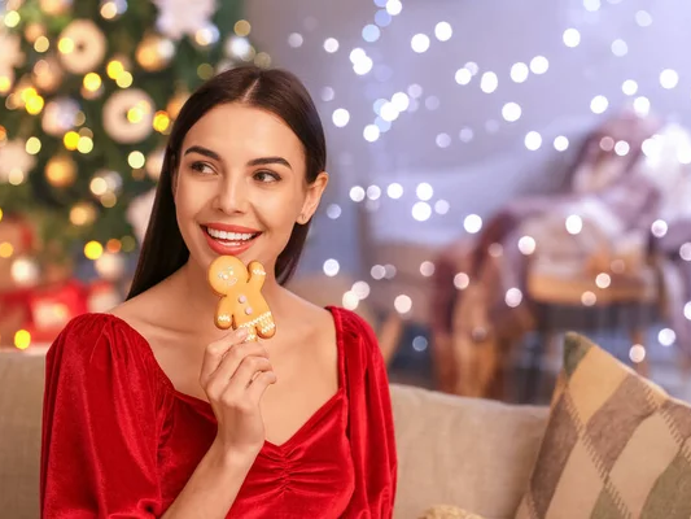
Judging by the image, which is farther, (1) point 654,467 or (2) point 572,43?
(2) point 572,43

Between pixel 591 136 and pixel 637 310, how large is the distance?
0.73 m

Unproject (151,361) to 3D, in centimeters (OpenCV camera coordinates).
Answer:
(-26, 13, 138)

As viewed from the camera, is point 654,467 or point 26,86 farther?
point 26,86

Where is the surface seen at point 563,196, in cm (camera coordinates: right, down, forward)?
(88, -25, 424)

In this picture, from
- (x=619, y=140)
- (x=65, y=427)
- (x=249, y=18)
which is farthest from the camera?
(x=249, y=18)

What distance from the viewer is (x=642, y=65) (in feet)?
14.2

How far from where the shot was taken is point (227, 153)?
1334mm

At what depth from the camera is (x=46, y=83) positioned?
13.7 feet

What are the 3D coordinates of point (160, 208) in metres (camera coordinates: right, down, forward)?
(-0.26, -0.07, 1.49)

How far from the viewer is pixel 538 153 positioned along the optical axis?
4.42m

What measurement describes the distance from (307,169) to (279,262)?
0.20m

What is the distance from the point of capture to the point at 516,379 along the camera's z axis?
4.37 m

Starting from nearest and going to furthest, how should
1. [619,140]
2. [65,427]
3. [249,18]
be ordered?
1. [65,427]
2. [619,140]
3. [249,18]

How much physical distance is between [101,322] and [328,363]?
0.37 metres

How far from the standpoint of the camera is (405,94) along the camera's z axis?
15.3ft

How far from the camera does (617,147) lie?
4161 millimetres

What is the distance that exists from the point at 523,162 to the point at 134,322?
3.26m

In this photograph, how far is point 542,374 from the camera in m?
4.38

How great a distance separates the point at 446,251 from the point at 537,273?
409mm

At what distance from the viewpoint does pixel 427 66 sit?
183 inches

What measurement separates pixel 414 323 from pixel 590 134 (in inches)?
43.0
